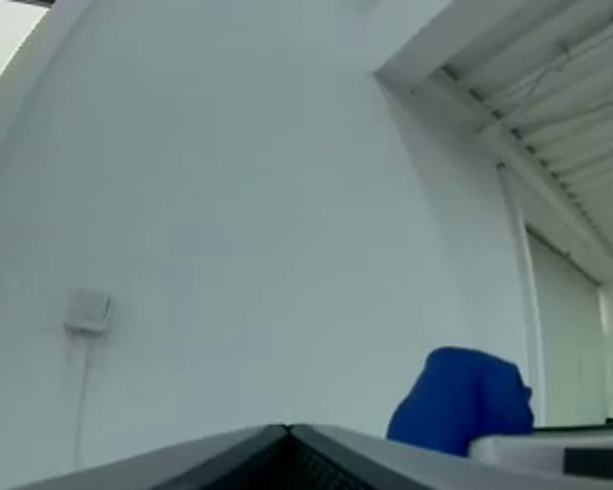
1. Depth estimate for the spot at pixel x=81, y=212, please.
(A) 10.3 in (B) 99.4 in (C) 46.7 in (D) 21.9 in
(D) 21.9 in
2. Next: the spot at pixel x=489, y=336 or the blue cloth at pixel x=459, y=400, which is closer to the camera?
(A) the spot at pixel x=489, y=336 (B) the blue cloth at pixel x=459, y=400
(B) the blue cloth at pixel x=459, y=400
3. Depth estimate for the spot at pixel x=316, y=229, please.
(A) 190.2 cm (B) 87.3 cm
(B) 87.3 cm
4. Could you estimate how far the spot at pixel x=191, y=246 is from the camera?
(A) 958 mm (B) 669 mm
(B) 669 mm
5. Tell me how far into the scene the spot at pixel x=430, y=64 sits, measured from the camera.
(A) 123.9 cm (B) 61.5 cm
(A) 123.9 cm
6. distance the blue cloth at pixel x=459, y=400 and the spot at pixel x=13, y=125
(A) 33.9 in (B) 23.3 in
(A) 33.9 in
